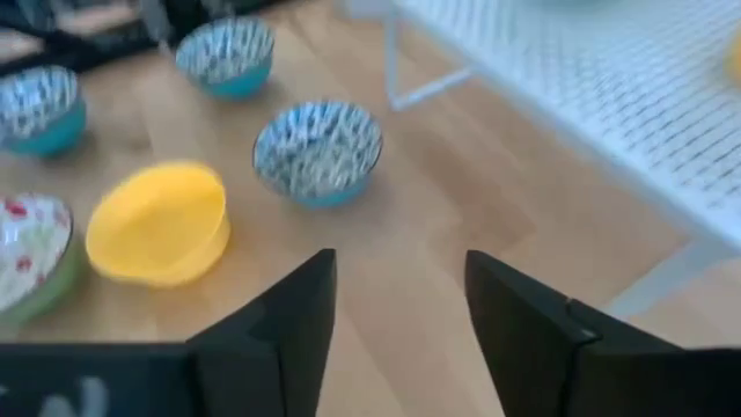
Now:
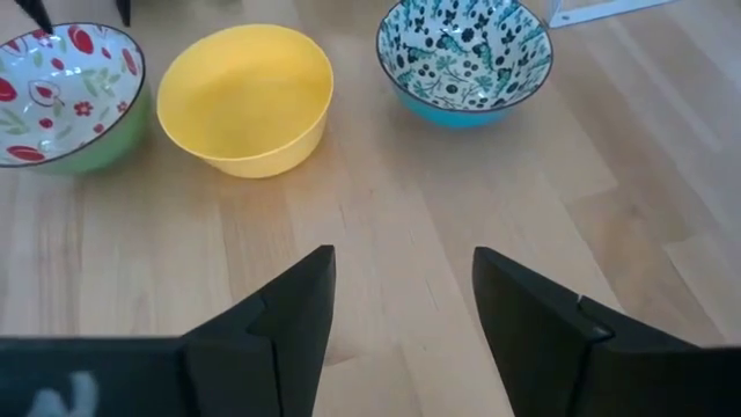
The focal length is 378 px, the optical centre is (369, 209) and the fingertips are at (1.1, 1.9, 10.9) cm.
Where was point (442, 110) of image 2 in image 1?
[320, 192]
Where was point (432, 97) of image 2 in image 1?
[311, 184]
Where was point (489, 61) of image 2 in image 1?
[348, 148]
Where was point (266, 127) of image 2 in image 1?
[181, 238]
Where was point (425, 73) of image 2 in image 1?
[303, 168]
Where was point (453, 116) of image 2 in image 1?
[329, 195]
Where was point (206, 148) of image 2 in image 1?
[134, 268]
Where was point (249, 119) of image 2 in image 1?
[166, 236]
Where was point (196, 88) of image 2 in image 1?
[118, 224]
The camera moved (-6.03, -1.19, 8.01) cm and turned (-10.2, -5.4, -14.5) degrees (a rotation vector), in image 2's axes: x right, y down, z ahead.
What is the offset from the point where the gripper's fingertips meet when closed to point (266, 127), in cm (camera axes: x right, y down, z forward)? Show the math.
Match in image 1: (181, 238)
Lens distortion: small
With the camera's turn undone = (181, 238) rotated by (10.2, 5.4, 14.5) degrees = (228, 129)
Shift in x = 228 - 266 = -38 px
Pixels from centre = 228 - 369 = -141 px
Depth = (focal length * move right - pixels from centre * move ahead) / shift = (378 * (-6.03) - (-141) * 8.01) / (-38) = (-2279.34 - (-1129.41)) / (-38) = -1149.93 / (-38) = 30.3 cm
Right of the camera = (x - centre x) * depth / focal length = (266 - 369) * 30.3 / 378 = -8.3 cm
Down from the camera = (y - centre y) * depth / focal length = (127 - 209) * 30.3 / 378 = -6.6 cm
From the fingertips = (right, down, depth) - fingertips = (-8.3, -6.6, 30.3) - (1.1, 1.9, 10.9) = (-9.4, -8.5, 19.4) cm
Would the fingertips close on that exact spot? no
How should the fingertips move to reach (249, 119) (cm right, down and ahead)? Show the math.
Match in image 1: (166, 236)
Lens distortion: small
With the camera's turn undone = (166, 236) rotated by (10.2, 5.4, 14.5) degrees = (215, 124)
Shift in x = 215 - 249 = -34 px
Pixels from centre = 215 - 369 = -154 px
Depth = (focal length * move right - pixels from centre * move ahead) / shift = (378 * (-6.03) - (-154) * 8.01) / (-34) = (-2279.34 - (-1233.54)) / (-34) = -1045.8 / (-34) = 30.8 cm
Right of the camera = (x - centre x) * depth / focal length = (249 - 369) * 30.8 / 378 = -9.8 cm
Down from the camera = (y - centre y) * depth / focal length = (119 - 209) * 30.8 / 378 = -7.3 cm
From the fingertips = (right, down, depth) - fingertips = (-9.8, -7.3, 30.8) - (1.1, 1.9, 10.9) = (-10.9, -9.2, 19.9) cm
Would the fingertips close on that exact spot? no
